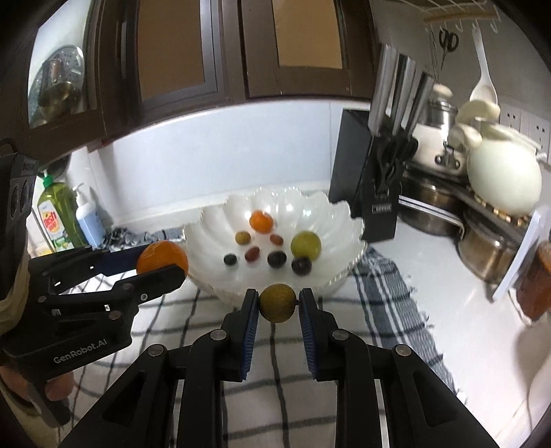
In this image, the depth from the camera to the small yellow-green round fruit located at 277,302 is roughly 114 millimetres.
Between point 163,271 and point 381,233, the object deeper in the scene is point 381,233.
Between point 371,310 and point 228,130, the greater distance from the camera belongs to point 228,130.
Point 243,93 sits 412 millimetres from the camera.
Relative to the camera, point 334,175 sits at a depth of 423 millimetres.
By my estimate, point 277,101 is 410 millimetres from the camera.
